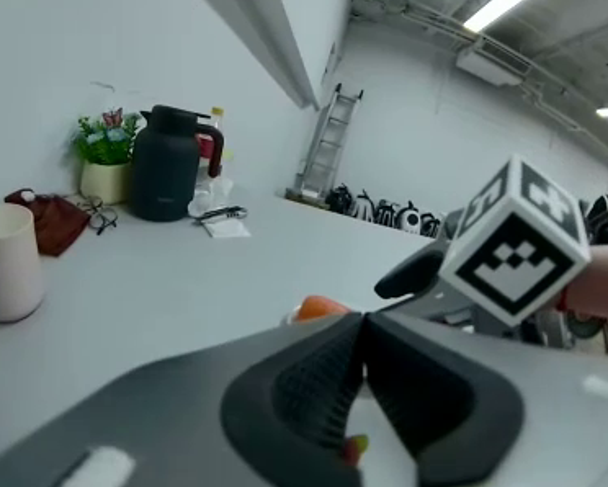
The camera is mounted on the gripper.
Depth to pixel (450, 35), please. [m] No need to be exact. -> 2.18 m.
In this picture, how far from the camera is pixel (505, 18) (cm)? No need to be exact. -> 155 cm.
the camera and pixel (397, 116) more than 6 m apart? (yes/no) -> No.
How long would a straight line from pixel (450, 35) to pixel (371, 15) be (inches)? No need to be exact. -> 46 in.
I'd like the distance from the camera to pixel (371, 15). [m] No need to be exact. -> 2.47 m.
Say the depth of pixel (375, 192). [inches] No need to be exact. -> 136 in.
